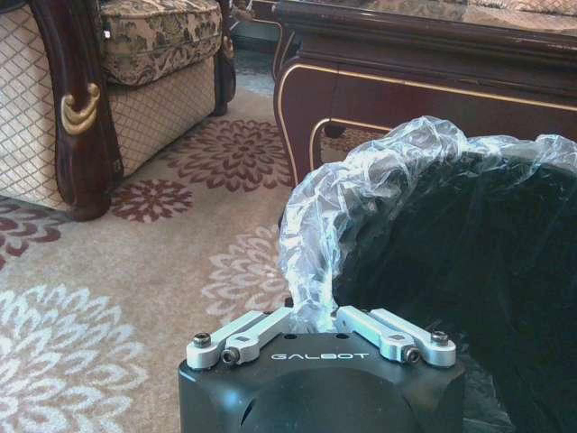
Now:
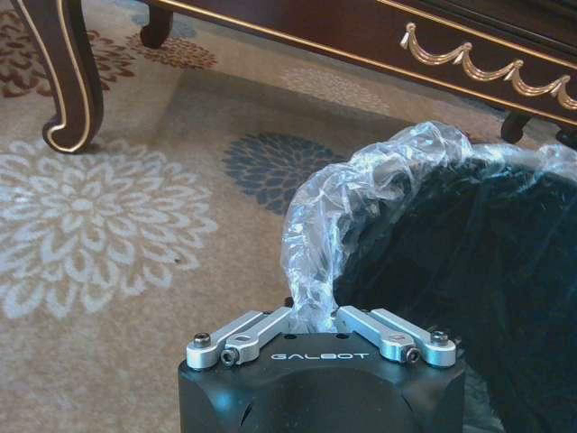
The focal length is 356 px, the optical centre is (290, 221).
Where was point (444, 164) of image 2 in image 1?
moved
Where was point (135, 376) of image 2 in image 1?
out of view
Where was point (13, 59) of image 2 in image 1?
[245, 160]
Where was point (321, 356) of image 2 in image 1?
moved
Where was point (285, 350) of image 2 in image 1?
moved
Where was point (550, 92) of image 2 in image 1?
out of view
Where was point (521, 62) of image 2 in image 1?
out of view
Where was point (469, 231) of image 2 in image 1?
moved
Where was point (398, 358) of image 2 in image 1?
moved
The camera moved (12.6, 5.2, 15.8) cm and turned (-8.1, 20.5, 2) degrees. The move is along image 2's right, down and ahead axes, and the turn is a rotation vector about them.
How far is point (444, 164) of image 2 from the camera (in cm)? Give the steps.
In image 1: it moved, so can't triangulate
Depth ≈ 20.5 cm
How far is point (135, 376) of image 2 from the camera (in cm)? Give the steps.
In image 1: out of view, so can't triangulate
Depth ≈ 42.7 cm
